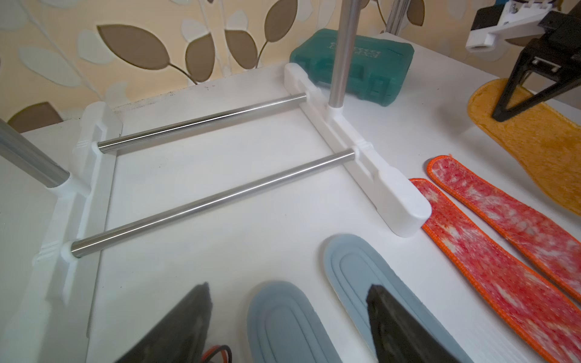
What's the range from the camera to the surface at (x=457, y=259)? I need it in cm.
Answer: 22.7 cm
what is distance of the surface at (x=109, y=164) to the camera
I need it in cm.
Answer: 30.6 cm
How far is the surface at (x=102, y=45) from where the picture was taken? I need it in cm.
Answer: 38.7 cm
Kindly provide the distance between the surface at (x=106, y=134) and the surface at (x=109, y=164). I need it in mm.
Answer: 57 mm
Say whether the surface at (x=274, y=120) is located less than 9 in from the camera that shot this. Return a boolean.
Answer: false
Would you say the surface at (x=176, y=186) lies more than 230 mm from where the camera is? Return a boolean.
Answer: true
